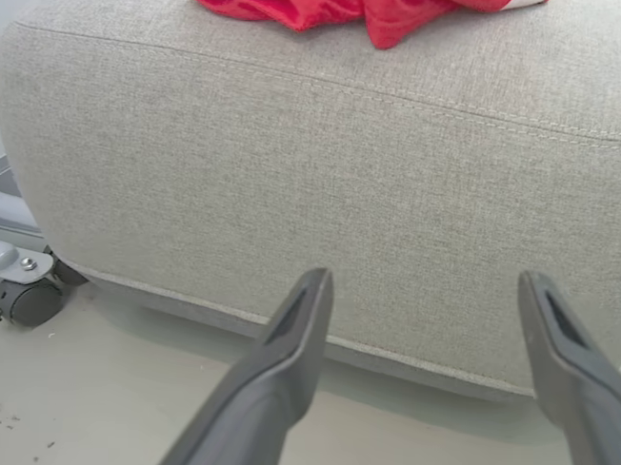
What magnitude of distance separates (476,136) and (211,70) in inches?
6.76

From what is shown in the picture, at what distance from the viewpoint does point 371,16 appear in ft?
0.934

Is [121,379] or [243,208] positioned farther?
[121,379]

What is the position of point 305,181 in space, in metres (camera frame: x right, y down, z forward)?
(-0.002, -0.032, 0.306)

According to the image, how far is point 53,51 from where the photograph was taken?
0.364 meters

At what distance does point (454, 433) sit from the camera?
17.18 inches

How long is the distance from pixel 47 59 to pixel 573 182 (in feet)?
1.184

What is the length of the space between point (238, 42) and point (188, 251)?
16.0 centimetres

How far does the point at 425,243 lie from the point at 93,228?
0.276 metres

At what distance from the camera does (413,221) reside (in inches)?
11.38

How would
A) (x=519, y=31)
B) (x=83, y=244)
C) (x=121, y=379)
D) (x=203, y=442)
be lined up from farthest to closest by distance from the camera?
(x=121, y=379) → (x=83, y=244) → (x=519, y=31) → (x=203, y=442)

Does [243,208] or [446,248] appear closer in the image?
[446,248]

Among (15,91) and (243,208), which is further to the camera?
(15,91)

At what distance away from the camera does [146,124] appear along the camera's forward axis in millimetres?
340

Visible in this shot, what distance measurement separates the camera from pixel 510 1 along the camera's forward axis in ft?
1.007

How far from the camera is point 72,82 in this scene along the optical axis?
358 mm

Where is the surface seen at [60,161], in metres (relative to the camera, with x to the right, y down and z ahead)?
(-0.181, -0.052, 0.389)

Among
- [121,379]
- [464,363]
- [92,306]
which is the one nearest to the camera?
[464,363]

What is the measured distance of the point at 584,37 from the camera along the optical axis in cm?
29.3

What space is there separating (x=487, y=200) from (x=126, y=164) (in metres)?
0.250

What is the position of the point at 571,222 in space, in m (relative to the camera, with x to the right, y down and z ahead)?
(0.154, -0.007, 0.255)

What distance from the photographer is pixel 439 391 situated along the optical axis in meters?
0.470

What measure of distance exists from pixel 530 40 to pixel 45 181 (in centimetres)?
37.8
